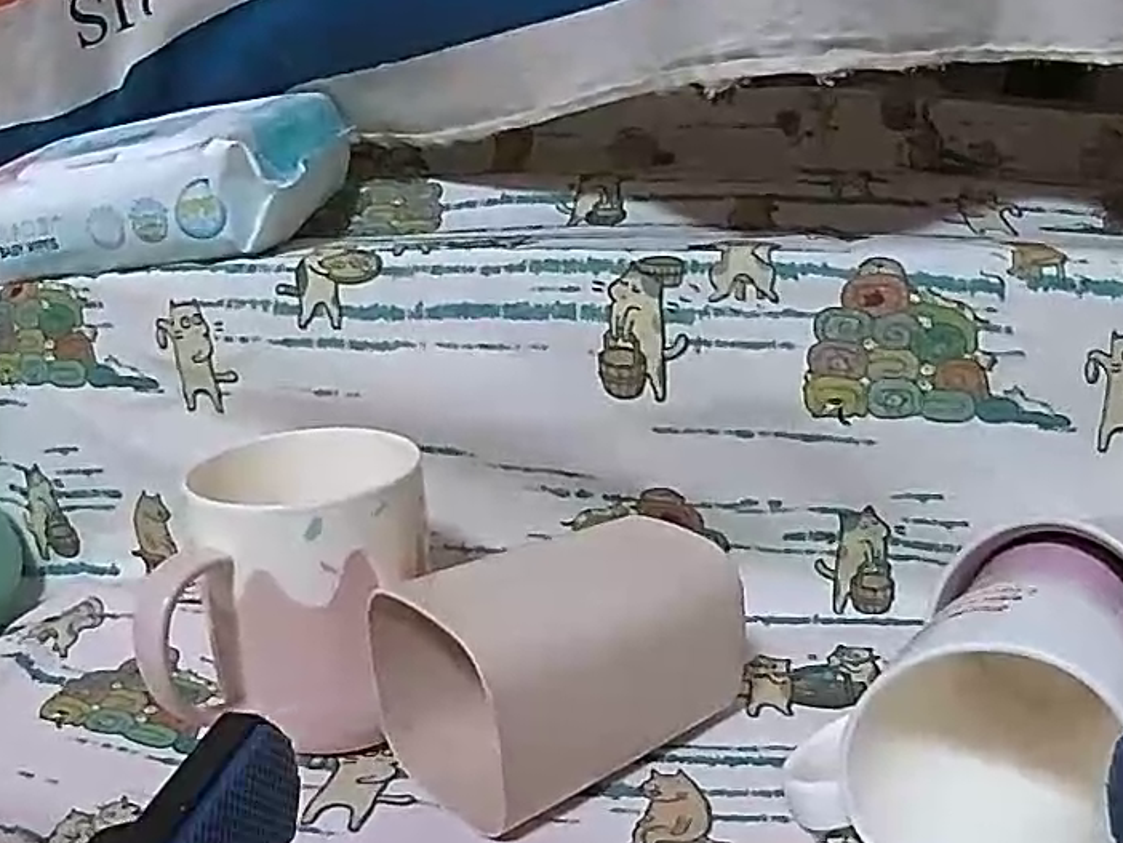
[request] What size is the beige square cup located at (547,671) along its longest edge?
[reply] Somewhere around 12.3 centimeters.
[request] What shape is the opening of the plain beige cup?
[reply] A square with rounded corners
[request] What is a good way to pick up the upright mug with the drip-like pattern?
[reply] Grip it by its handle and keep it level as you lift.
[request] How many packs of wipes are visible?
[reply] There is one pack of wipes.
